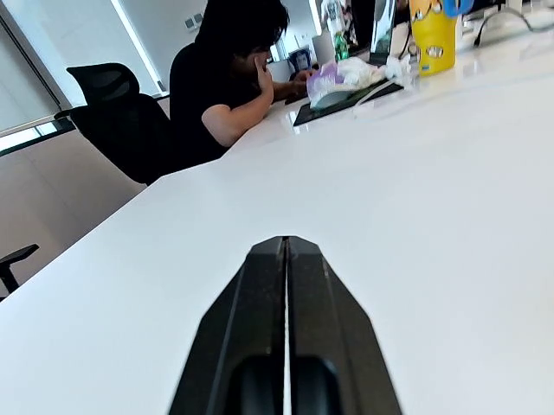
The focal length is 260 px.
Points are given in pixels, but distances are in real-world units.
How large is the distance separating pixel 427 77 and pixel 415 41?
0.261ft

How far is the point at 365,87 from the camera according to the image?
2.194ft

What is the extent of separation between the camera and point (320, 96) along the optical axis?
0.648 m

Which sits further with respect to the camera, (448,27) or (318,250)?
(448,27)

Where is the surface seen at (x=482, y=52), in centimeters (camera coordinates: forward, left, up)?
(55.9, -42.8, 37.5)

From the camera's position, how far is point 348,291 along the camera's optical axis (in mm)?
65

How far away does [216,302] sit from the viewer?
0.064 m

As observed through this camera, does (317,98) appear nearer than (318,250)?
No

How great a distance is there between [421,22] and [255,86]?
22.29 inches

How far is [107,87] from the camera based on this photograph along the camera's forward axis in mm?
1056

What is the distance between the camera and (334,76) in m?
0.703

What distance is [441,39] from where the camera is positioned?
50.9cm

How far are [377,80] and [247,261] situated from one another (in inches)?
30.09

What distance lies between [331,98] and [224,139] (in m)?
0.338

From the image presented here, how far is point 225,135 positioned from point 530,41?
72.6 cm

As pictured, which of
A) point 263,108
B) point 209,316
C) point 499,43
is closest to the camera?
point 209,316

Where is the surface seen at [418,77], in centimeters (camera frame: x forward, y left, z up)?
(57.0, -29.4, 32.4)

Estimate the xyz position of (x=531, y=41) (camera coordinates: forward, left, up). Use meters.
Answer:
(0.497, -0.485, 0.361)

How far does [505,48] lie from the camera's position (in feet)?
1.681

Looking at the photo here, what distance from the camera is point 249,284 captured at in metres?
0.067

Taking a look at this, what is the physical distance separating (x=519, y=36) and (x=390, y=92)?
1.152ft

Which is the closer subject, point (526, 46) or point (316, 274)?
point (316, 274)

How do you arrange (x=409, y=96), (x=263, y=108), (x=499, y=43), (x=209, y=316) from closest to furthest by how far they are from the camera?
(x=209, y=316) < (x=409, y=96) < (x=499, y=43) < (x=263, y=108)
